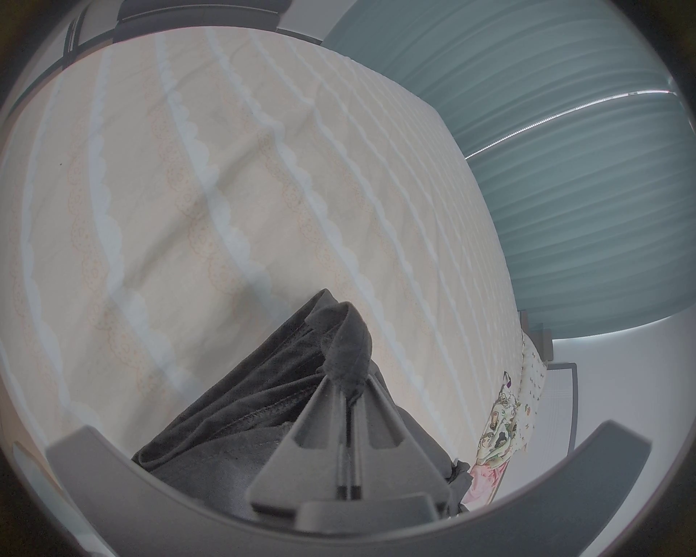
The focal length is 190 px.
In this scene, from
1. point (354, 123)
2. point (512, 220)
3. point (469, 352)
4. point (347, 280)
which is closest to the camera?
point (347, 280)

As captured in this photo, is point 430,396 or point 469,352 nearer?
point 430,396

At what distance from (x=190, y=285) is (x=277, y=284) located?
2.23 inches

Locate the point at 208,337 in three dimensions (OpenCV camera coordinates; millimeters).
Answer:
(-83, 35, 95)

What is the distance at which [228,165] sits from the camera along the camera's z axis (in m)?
0.12

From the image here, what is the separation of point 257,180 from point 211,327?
111 mm

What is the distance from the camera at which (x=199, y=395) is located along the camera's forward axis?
8.2 centimetres

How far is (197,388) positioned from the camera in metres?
0.08

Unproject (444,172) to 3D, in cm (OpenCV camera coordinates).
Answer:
(26.5, -29.2, 43.7)

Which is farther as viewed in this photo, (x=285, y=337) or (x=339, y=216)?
(x=339, y=216)

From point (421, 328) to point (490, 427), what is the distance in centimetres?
50.1

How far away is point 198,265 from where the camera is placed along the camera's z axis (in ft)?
0.32

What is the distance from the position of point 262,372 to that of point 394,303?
0.14m

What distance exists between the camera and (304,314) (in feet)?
0.44

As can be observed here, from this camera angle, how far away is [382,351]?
178 millimetres

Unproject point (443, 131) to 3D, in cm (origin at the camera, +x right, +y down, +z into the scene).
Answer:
(43.3, -66.5, 65.7)

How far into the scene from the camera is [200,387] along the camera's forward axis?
0.277 feet

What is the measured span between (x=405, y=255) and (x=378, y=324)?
9.7 cm

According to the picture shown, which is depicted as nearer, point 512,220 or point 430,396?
point 430,396

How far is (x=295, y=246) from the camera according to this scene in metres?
0.14

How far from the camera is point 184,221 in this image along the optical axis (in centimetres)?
9.4

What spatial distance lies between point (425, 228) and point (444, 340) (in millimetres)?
176

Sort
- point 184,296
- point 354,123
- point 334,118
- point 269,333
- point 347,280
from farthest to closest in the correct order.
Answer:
point 354,123 > point 334,118 > point 347,280 > point 269,333 > point 184,296
